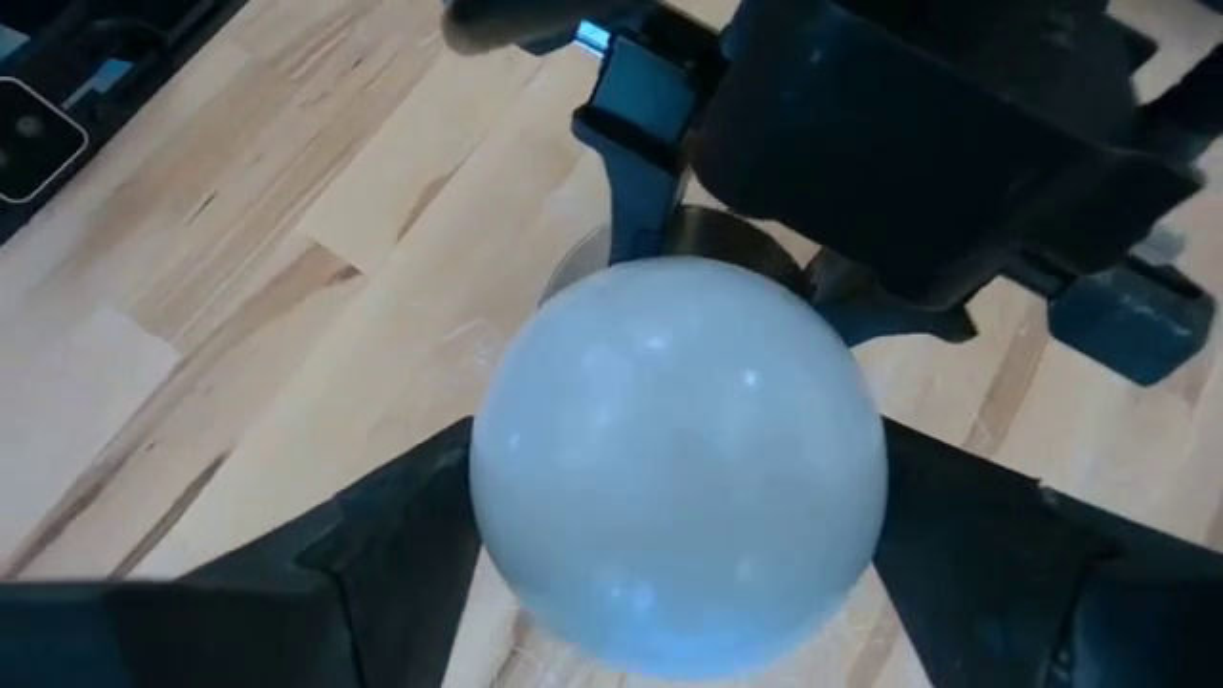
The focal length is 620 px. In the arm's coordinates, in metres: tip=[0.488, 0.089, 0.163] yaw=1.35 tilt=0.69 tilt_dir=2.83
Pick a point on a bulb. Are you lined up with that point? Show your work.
Bulb: pixel (681, 461)
Spot straight below the gripper: (673, 450)
Offset right in the image: about -0.005 m
Offset up in the image: about -0.006 m
Image right, in the arm's axes = (cos(yaw), sin(yaw)) = (cos(1.35), sin(1.35)) = (0.219, 0.976)
Image up, in the arm's axes = (-sin(yaw), cos(yaw)) = (-0.976, 0.219)
Move = offset right * image right + offset up * image up = -0.005 * (0.219, 0.976) + (-0.006) * (-0.976, 0.219) = (0.005, -0.006) m
Goal = tip + move = (0.488, 0.089) + (0.005, -0.006) = (0.493, 0.083) m
Distance to move = sqrt(0.005^2 + (-0.006)^2) = 0.008 m
Lined up (within 0.02 m)? 0.008 < 0.02, so yes
